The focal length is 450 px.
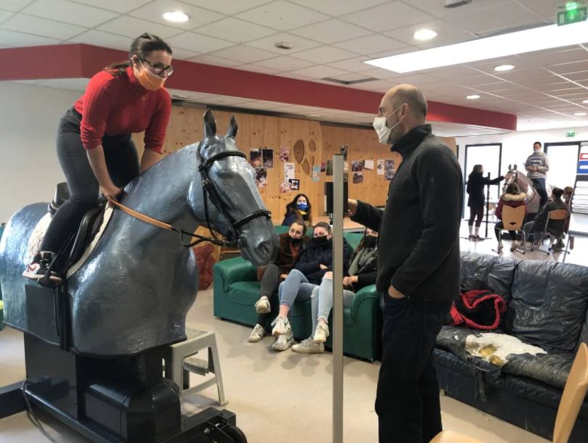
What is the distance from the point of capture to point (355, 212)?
2.02m

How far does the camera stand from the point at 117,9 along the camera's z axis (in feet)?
11.5

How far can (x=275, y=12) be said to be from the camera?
3.62 m

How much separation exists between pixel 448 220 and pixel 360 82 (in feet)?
17.5

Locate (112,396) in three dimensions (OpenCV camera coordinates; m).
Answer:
(-0.78, 0.75, 1.92)

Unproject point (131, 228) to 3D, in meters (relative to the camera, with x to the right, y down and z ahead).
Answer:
(-0.62, 0.03, 1.70)

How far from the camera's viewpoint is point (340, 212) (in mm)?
1415

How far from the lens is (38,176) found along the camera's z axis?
533 centimetres

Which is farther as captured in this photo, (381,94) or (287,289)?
(381,94)

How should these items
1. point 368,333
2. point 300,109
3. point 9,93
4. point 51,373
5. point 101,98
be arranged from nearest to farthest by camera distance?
1. point 101,98
2. point 51,373
3. point 368,333
4. point 9,93
5. point 300,109

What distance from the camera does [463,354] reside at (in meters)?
2.76

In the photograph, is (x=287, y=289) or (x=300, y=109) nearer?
(x=287, y=289)

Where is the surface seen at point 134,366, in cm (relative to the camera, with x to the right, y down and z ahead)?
(-70, 64, 196)

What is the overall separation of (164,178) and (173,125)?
4897 millimetres

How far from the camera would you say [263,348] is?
3754 millimetres

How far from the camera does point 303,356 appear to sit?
3.59 metres

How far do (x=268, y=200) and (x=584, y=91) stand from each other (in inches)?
213

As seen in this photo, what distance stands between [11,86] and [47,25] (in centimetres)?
158

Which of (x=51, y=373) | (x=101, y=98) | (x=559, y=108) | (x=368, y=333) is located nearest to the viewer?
(x=101, y=98)

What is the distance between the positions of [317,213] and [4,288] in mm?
6950

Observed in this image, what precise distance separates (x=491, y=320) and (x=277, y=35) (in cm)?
309

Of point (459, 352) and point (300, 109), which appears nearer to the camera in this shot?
point (459, 352)

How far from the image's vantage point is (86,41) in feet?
14.2
